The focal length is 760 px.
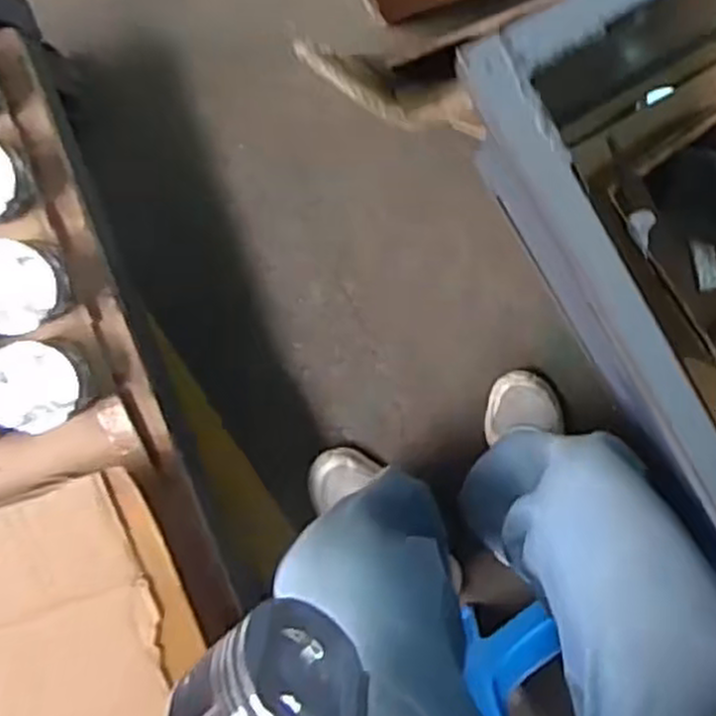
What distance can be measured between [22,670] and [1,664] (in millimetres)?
20

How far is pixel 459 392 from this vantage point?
103.3 cm

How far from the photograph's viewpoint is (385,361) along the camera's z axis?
103.0cm

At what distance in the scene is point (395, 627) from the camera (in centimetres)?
61.1

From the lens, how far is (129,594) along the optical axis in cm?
83.4

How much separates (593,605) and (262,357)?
79.3 centimetres

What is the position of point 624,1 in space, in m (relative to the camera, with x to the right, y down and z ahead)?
(0.116, -0.155, 0.303)

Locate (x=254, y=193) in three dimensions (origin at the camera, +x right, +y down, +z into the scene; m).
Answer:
(-0.125, -0.220, 1.038)

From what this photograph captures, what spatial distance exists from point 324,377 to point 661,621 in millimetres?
631

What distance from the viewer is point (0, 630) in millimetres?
867

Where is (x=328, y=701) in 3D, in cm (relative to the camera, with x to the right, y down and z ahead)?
(-0.9, 16.7, 40.6)

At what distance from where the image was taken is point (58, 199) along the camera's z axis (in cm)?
84.7

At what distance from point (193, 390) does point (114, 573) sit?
28.4 cm

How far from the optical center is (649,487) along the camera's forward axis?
1.691 feet

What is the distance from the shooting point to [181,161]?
3.582 ft

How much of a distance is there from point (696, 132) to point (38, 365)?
2.183 feet

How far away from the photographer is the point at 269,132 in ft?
3.343

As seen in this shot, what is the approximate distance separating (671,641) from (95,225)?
27.25 inches
